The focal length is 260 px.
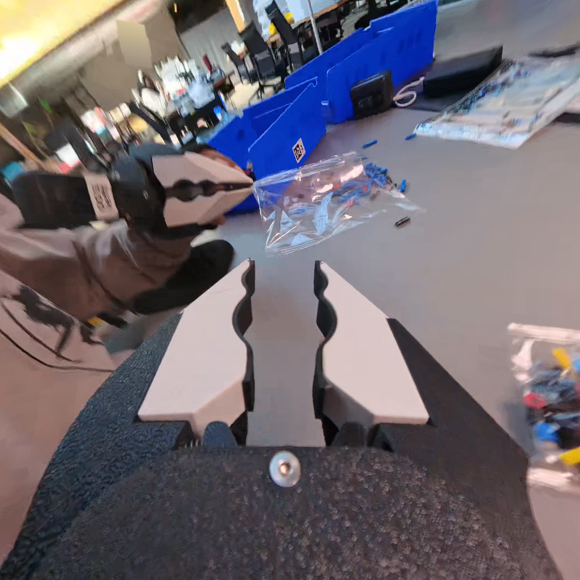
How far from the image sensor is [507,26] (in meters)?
2.33

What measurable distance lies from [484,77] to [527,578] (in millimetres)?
615

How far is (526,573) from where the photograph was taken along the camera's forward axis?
0.04 meters

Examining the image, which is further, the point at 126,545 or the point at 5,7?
the point at 5,7

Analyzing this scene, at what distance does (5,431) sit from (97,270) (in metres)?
0.23

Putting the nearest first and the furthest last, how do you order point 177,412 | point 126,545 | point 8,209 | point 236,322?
1. point 126,545
2. point 177,412
3. point 236,322
4. point 8,209

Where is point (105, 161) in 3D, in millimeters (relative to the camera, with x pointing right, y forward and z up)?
(-3187, 4399, 2214)

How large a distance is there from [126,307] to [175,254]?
6.04 inches

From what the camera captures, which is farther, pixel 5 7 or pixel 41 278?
pixel 5 7

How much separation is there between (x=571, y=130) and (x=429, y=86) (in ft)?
0.92

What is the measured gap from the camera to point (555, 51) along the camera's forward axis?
0.40 metres

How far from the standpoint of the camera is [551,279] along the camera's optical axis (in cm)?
19.4

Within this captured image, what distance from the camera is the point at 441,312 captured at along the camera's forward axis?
214 mm

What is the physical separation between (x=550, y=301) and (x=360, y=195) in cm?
22.8

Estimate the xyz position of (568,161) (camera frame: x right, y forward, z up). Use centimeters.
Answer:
(27.1, 25.6, 12.6)

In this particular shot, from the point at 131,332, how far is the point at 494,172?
528mm

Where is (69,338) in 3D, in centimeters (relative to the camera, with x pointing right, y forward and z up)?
(-24.1, 28.1, -5.2)

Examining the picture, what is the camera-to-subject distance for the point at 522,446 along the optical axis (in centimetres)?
14.6

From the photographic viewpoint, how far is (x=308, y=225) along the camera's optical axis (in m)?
0.32

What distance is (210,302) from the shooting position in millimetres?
100

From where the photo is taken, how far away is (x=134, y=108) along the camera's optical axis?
2.64 m

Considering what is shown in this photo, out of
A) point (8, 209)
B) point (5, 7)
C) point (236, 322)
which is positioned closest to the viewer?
point (236, 322)

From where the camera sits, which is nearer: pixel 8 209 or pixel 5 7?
pixel 8 209
